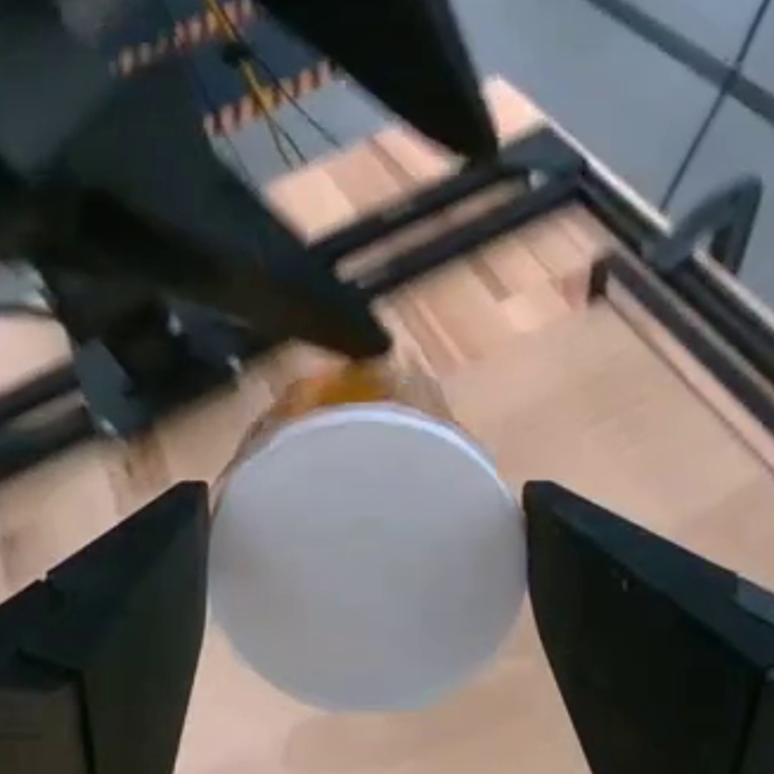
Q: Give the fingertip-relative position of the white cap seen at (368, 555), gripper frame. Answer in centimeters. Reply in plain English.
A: Estimate: 0.1 centimeters to the left, 0.7 centimeters down and 0.1 centimeters back.
